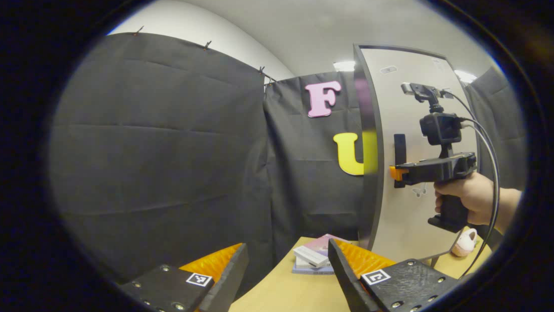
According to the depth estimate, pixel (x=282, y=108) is 48.8 inches from the camera.
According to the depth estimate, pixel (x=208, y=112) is 31.3 inches from the camera.
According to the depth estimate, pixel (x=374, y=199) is 15.2 inches from the camera.
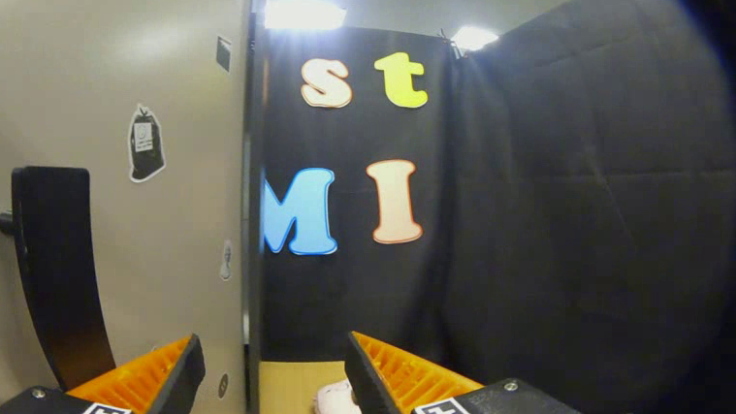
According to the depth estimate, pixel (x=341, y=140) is 43.8 inches from the camera.
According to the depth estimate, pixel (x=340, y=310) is 38.8 inches from the camera.
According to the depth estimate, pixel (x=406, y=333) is 40.2 inches from the camera.
